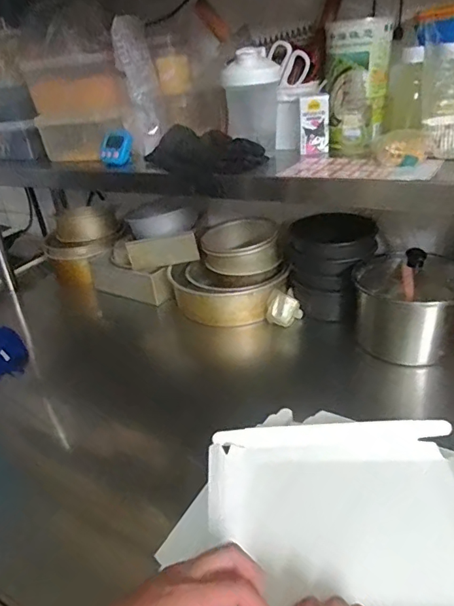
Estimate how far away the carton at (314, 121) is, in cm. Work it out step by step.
Opposite edges: (314, 94), (314, 157)
True size ~ 10.2 cm
Apparent size = 157 - 94 = 63 px
Focal length ~ 470 px
Distance from the camera = focal length * true size / apparent size = 470 * 10.2 / 63 = 76.1 cm
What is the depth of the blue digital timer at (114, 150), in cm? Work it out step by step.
Opposite edges: (117, 129), (117, 168)
True size ~ 7.0 cm
Apparent size = 168 - 129 = 39 px
Distance from the camera = focal length * true size / apparent size = 470 * 7.0 / 39 = 84.4 cm
